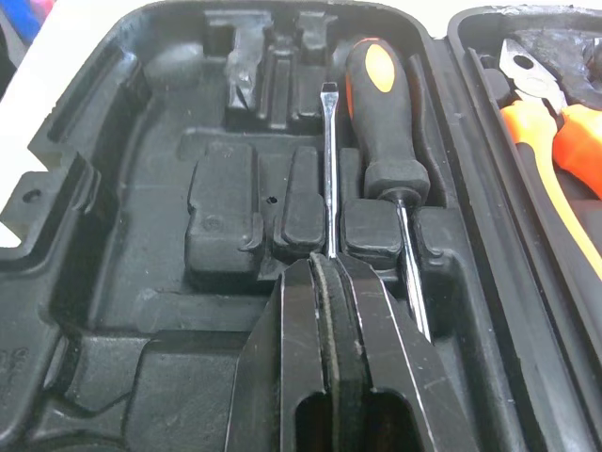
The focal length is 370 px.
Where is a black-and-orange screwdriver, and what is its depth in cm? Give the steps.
Location: (396, 178)
Endpoints: (365, 195), (429, 184)
Apparent size = sqrt((429 - 365)^2 + (195 - 184)^2) = 65 px
True size: about 2.2 cm
Depth = focal length * true size / apparent size = 370 * 2.2 / 65 = 12.5 cm
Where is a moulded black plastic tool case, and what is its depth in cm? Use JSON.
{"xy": [164, 223], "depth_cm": 13.6}
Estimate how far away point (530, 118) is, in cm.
14.2
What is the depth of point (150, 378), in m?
0.094
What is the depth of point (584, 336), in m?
0.093
